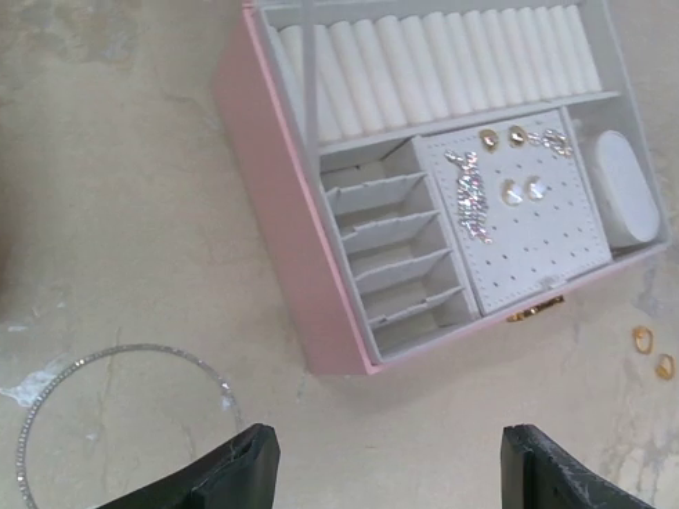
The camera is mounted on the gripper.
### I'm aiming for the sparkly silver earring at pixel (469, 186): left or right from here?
Right

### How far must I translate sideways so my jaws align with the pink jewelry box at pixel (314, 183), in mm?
Left by 42 mm

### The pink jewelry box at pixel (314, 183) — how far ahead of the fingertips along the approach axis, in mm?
144 mm

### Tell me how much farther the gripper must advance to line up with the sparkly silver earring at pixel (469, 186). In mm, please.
185 mm

